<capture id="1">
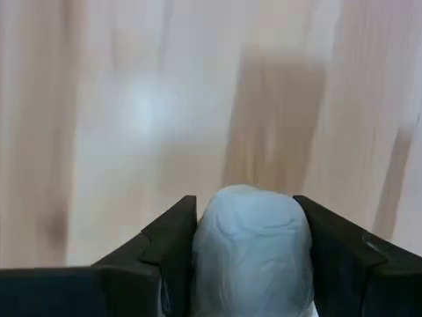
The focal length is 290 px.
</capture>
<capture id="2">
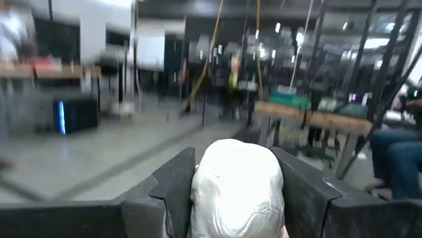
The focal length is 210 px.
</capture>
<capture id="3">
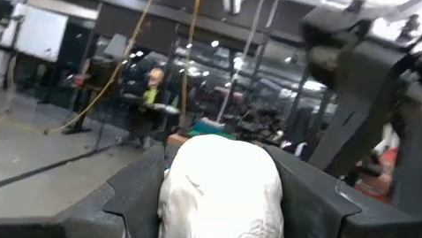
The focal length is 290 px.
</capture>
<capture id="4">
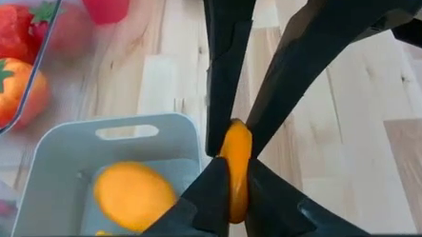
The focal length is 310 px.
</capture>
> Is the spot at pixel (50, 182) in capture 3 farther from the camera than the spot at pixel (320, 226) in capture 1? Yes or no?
Yes.
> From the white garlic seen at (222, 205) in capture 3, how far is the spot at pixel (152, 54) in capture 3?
4172 mm.
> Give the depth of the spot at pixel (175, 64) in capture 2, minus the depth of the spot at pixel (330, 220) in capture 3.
4426 mm.
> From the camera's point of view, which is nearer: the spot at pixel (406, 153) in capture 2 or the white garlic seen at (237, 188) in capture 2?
The white garlic seen at (237, 188) in capture 2.
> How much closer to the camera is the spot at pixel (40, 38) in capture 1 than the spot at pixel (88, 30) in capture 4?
267 mm.
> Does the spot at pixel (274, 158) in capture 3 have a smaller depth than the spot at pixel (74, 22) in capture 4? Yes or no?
Yes.
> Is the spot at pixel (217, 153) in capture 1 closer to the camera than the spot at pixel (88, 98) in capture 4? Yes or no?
Yes.
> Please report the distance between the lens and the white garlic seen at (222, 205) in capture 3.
74 mm.
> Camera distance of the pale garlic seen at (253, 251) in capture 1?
78 mm.
